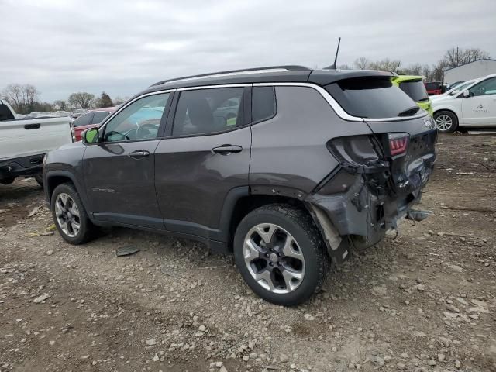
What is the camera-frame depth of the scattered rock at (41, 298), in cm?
353.9
